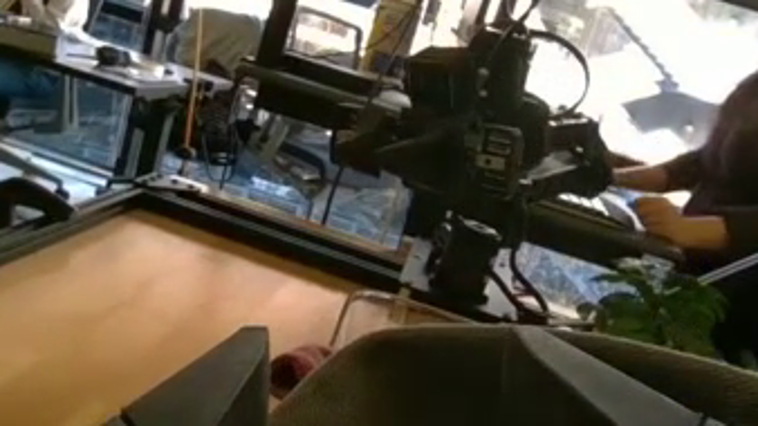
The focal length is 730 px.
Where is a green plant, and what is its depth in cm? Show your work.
Pixel: (662, 310)
Endpoints: (608, 294), (721, 319)
Apparent size = √((721 - 608)² + (319 - 294)²) = 116 px
Actual size ≈ 9.9 cm
Distance from the camera = focal length · actual size / apparent size = 730 · 9.9 / 116 = 62.3 cm
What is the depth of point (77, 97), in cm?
317.2
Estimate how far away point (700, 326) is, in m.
0.600
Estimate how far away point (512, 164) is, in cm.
56.8
